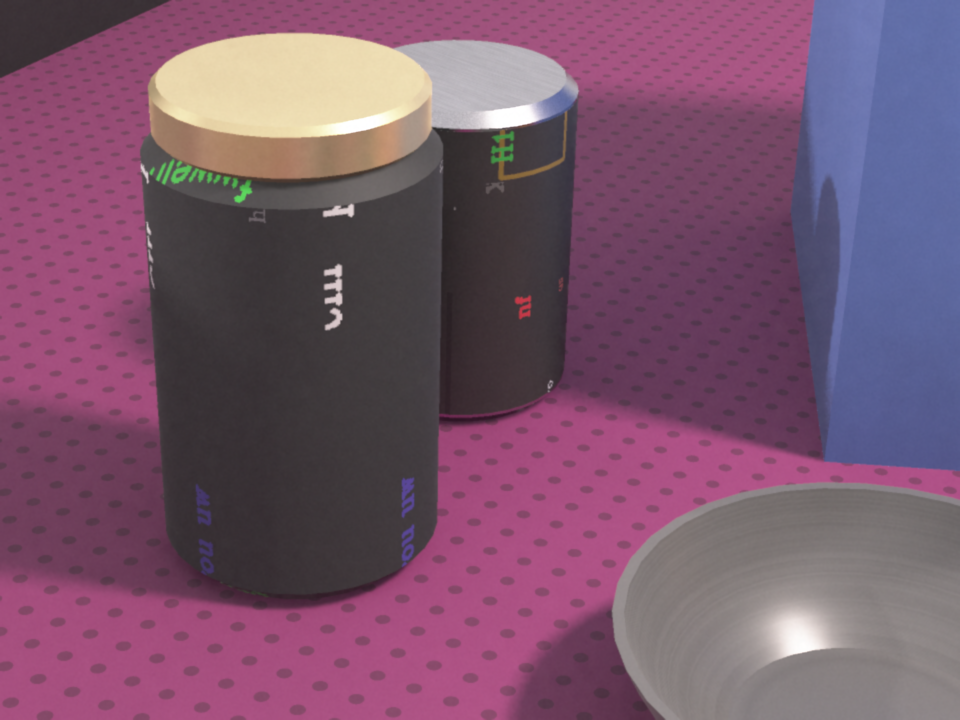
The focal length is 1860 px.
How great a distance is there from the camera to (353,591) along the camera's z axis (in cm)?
53.6

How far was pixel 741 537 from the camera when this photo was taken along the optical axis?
51.4cm

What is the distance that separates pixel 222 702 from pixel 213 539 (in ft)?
0.17

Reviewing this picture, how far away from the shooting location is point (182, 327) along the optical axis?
19.50 inches

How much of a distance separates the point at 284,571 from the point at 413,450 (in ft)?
0.16

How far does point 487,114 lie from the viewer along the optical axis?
0.57m

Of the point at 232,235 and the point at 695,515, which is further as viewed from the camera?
the point at 695,515

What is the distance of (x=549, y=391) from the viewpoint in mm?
631

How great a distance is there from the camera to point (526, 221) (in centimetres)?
58.9

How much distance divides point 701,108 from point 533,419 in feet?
1.00

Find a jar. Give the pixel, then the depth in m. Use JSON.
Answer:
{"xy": [295, 309], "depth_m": 0.481}

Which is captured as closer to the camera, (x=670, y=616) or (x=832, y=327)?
(x=670, y=616)

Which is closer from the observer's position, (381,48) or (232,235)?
(232,235)

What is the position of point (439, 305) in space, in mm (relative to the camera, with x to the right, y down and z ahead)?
(-11, -15, 520)

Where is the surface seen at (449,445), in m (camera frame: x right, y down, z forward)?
(-0.010, 0.028, 0.608)

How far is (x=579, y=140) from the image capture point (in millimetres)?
842

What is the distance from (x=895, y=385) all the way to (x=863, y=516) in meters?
0.08

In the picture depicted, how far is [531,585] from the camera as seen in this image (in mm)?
541
